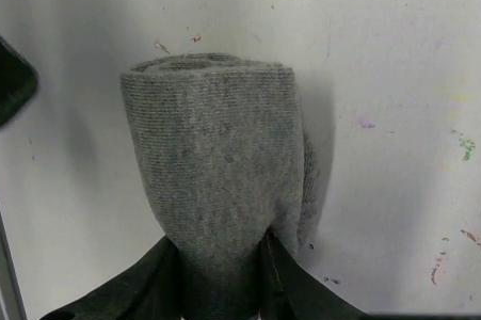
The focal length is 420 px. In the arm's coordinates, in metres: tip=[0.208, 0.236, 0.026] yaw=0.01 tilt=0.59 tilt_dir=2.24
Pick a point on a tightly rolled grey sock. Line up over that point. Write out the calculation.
Tightly rolled grey sock: pixel (212, 146)
Spot straight below the gripper: (243, 213)
Error right in the image ≈ 0.008 m (measured parallel to the ground, though from here the point appears left of the landing spot)
Error up in the image ≈ 0.043 m
Image right, in the arm's axes = (cos(yaw), sin(yaw)) = (cos(0.01), sin(0.01)) = (1.000, 0.010)
Image up, in the arm's axes = (-sin(yaw), cos(yaw)) = (-0.010, 1.000)
Move = error right × image right + error up × image up = 0.008 × (1.000, 0.010) + 0.043 × (-0.010, 1.000) = (0.008, 0.043) m
Target = tip + move = (0.208, 0.236) + (0.008, 0.043) = (0.216, 0.279) m
Distance to move = √(0.008² + 0.043²) = 0.044 m
Already lined up (within 0.02 m)? 0.044 ≥ 0.02, so no
